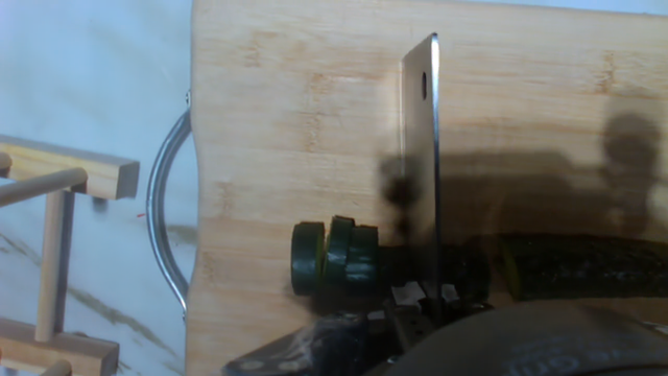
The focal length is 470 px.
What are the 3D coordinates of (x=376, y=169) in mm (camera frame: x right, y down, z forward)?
(18, -11, 244)

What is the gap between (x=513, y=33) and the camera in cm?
22.8

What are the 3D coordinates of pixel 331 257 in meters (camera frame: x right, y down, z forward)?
(-0.004, 0.031, 0.221)

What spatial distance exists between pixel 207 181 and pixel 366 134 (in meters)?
0.088

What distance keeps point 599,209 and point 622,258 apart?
0.030 m

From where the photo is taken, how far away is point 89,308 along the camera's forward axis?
28.6cm

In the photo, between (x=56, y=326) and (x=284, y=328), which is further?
(x=56, y=326)

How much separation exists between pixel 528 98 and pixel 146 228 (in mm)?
220

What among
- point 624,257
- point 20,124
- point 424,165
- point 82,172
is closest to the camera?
point 424,165

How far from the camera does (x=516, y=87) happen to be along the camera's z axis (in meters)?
0.233

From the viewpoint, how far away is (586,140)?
0.773ft

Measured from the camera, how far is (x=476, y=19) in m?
0.228

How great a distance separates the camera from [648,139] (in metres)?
0.234

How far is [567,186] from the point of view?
240 mm

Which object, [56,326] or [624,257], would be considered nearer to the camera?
[624,257]

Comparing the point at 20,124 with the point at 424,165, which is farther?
the point at 20,124

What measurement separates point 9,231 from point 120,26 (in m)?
0.138

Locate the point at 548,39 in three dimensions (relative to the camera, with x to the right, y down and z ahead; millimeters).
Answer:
(100, -73, 228)

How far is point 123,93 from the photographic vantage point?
26.2 cm

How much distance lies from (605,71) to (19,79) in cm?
30.9

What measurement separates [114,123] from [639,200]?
0.282 metres

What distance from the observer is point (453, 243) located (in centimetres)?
24.9

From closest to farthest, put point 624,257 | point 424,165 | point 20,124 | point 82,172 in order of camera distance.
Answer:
point 424,165
point 624,257
point 82,172
point 20,124
